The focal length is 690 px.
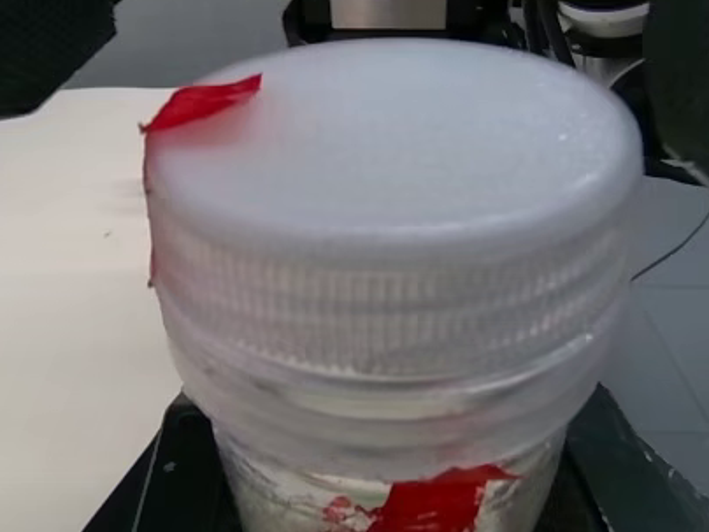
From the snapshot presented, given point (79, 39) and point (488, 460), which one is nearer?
point (488, 460)

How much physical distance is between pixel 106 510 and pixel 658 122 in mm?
62

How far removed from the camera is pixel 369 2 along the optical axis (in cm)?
10.3

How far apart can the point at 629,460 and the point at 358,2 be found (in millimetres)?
74

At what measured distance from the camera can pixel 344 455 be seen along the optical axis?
52 mm

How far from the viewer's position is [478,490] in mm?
55

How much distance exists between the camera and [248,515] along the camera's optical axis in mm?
62

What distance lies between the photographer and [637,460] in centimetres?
6.4

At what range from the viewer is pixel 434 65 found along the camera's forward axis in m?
0.067

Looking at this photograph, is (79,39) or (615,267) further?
(79,39)

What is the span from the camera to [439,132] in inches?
2.32

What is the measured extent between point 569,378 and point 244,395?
2.6 cm

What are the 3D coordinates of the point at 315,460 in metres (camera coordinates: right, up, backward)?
(-0.003, -0.015, -0.054)

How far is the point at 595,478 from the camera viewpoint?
0.061 meters

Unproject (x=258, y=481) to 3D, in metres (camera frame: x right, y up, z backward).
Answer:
(-0.008, -0.019, -0.058)

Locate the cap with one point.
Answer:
(390, 186)
